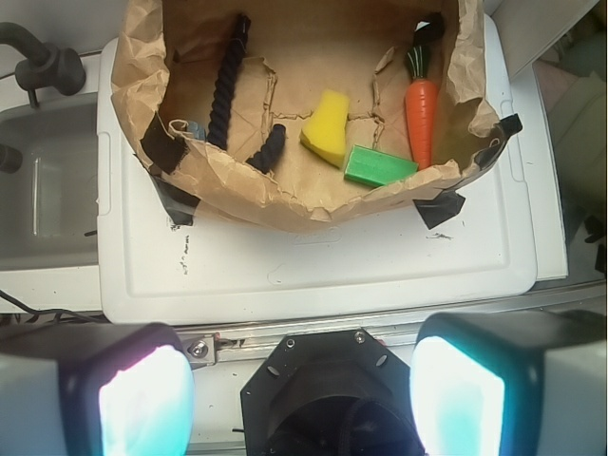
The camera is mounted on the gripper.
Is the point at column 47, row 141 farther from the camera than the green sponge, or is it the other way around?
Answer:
The point at column 47, row 141.
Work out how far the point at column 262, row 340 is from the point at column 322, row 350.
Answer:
About 55 mm.
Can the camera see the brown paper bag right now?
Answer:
Yes.
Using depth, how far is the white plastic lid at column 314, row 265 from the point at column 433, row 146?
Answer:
About 147 mm.
